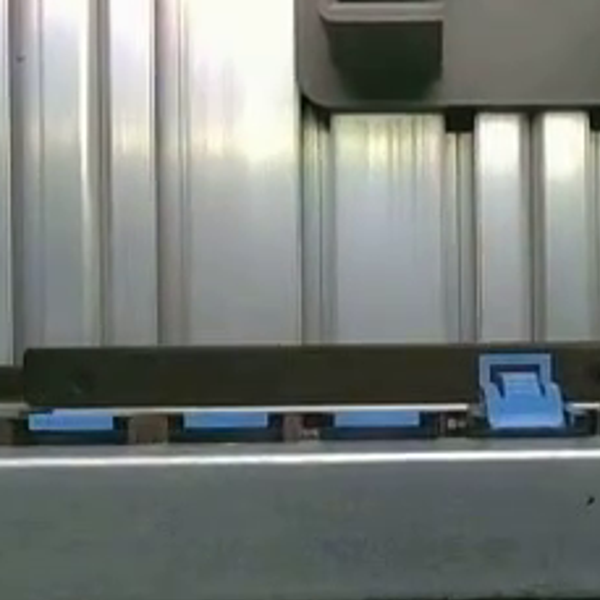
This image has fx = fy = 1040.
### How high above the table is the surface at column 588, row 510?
It's 168 mm up.

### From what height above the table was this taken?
The camera is at 285 mm.

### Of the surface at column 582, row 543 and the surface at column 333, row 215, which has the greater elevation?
The surface at column 582, row 543 is higher.

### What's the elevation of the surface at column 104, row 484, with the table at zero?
Its height is 168 mm.

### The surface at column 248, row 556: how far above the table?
Its height is 168 mm.

